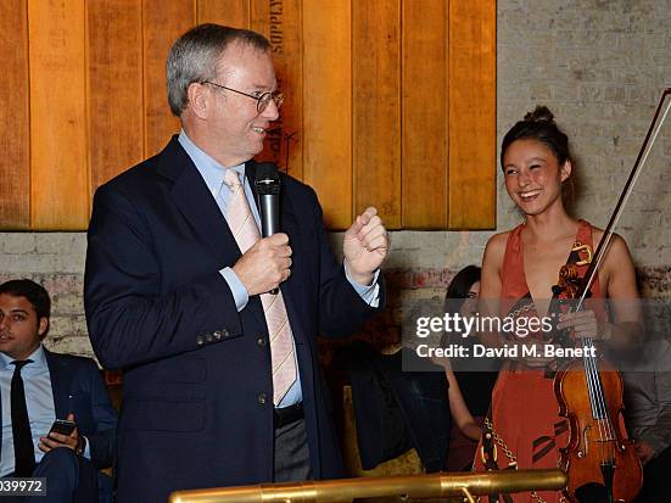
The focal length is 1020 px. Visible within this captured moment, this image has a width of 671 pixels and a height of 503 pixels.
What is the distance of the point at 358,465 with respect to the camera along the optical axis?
4332mm

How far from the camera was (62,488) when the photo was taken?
3747 mm

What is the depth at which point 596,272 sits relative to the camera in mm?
3174

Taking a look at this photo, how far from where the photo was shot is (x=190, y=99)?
7.57 feet

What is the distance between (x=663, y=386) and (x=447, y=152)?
5.41 ft

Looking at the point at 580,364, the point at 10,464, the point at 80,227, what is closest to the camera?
the point at 580,364

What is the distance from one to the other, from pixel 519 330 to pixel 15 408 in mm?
2020

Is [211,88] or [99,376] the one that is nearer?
[211,88]

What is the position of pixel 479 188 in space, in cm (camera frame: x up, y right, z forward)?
(32, 73, 517)

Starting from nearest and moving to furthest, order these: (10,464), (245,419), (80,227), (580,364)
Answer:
1. (245,419)
2. (580,364)
3. (10,464)
4. (80,227)

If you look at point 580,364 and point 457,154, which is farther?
point 457,154

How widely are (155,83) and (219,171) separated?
2502 millimetres

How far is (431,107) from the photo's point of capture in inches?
201

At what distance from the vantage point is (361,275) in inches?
88.0

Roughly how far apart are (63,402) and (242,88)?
2213mm

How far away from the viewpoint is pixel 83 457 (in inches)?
152

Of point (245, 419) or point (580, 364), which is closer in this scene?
point (245, 419)

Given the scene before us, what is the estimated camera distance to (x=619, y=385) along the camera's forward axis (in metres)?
3.03

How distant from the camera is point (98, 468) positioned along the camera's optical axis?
155 inches

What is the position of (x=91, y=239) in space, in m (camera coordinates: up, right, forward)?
(0.03, -0.51, 2.14)

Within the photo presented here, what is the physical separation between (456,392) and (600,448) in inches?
54.4

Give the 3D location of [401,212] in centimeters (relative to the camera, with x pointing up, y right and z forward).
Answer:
(19, 33, 507)

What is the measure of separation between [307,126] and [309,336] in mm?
2805
